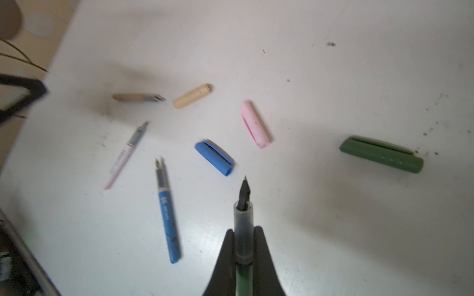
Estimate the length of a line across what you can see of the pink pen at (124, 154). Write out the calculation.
Actual size ≈ 12.1 cm
Opposite edges: (103, 189), (146, 121)
Size in pixels = √((146 - 103)² + (189 - 121)²) = 80 px
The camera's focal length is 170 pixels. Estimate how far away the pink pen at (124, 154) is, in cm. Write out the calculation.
Distance = focal length · actual size / size in pixels = 170 · 12.1 / 80 = 25.7 cm
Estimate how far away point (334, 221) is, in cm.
15.2
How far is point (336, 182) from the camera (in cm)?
15.8
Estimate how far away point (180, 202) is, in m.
0.213
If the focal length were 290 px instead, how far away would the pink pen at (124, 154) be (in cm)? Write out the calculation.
Distance = focal length · actual size / size in pixels = 290 · 12.1 / 80 = 43.9 cm
